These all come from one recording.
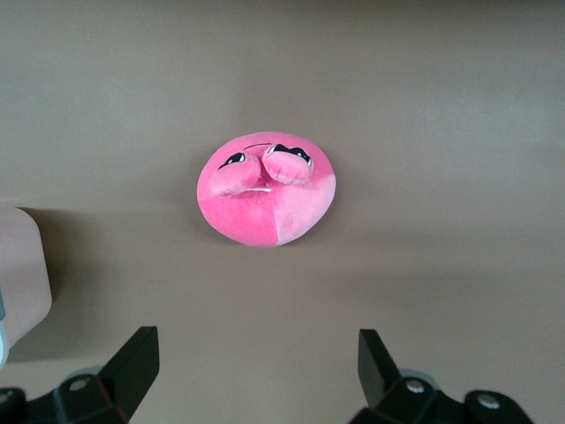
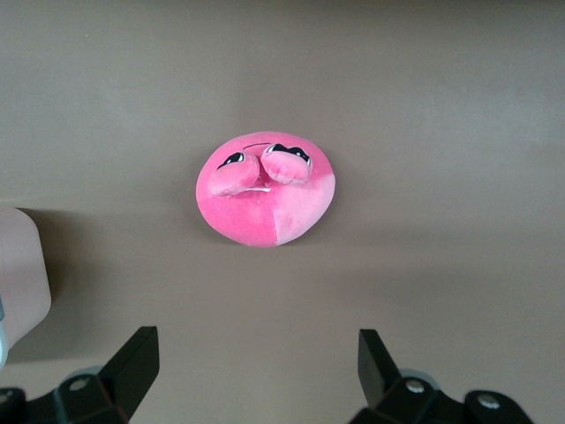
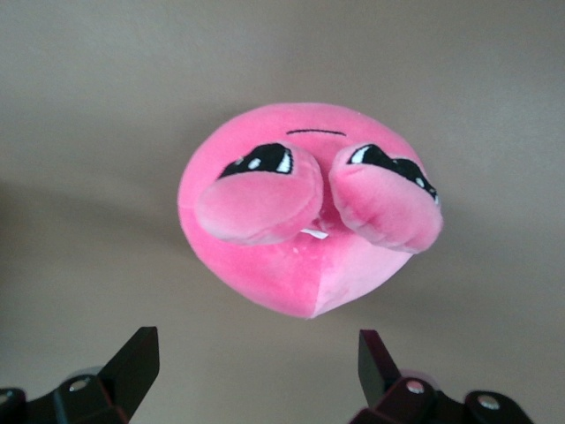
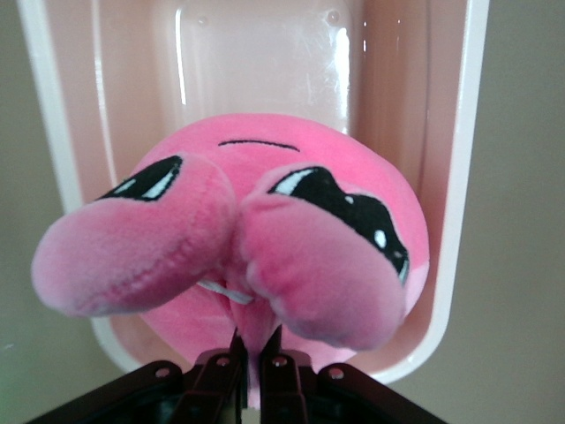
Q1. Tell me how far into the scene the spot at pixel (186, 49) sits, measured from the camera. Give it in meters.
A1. roughly 0.303 meters

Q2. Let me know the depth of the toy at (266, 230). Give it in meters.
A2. roughly 0.101 meters

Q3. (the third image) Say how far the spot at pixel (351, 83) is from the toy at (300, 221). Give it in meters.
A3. roughly 0.208 meters

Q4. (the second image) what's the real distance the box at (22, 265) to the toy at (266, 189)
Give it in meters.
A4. roughly 0.379 meters

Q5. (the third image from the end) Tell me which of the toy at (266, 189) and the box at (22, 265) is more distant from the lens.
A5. the box

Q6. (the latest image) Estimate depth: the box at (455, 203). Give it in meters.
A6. roughly 0.204 meters

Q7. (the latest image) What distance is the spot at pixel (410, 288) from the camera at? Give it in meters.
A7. roughly 0.186 meters

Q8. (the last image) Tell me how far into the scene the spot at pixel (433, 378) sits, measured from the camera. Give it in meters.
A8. roughly 0.413 meters

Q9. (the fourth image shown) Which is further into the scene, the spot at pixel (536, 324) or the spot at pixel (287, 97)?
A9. the spot at pixel (536, 324)

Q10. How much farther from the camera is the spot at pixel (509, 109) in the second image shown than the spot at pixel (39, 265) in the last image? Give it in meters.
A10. 0.438 meters

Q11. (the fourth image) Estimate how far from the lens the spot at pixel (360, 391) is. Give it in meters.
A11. roughly 0.101 meters

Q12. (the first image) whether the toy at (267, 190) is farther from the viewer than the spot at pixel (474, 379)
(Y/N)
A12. N

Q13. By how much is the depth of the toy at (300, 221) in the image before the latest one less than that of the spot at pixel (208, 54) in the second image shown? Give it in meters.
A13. 0.370 meters

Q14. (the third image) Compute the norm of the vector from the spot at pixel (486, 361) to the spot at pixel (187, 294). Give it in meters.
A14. roughly 0.331 meters

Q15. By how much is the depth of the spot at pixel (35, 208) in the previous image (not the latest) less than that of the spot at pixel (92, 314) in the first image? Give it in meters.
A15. 0.231 meters

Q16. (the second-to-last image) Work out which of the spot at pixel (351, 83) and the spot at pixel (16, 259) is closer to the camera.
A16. the spot at pixel (351, 83)

